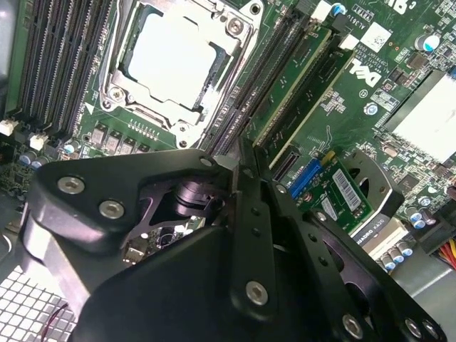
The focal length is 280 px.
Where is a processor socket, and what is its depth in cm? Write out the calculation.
Location: (179, 53)
Endpoints: (117, 21), (233, 81)
Span in the image = sqrt((233 - 117)^2 + (81 - 21)^2) = 131 px
Real span: about 7.4 cm
Depth = focal length * real span / span in the image = 280 * 7.4 / 131 = 15.8 cm
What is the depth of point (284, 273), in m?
0.08
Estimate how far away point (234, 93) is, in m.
0.18
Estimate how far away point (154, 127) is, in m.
0.19
